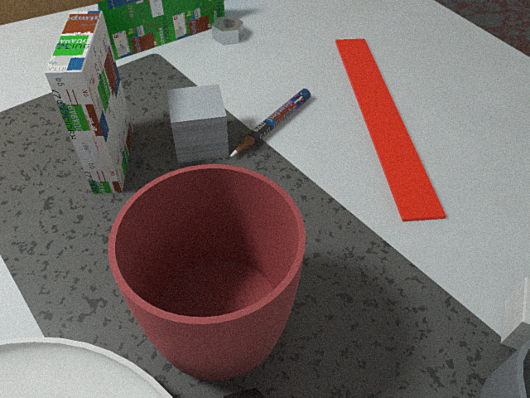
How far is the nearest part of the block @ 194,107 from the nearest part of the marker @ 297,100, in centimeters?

0.4 centimeters

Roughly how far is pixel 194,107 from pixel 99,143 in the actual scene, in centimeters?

8.3 centimeters

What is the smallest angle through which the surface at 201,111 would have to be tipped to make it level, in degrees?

0°

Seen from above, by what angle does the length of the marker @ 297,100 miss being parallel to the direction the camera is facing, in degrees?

37°

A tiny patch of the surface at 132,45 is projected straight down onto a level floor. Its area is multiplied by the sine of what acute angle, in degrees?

0°

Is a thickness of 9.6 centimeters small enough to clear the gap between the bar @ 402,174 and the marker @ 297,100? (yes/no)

no

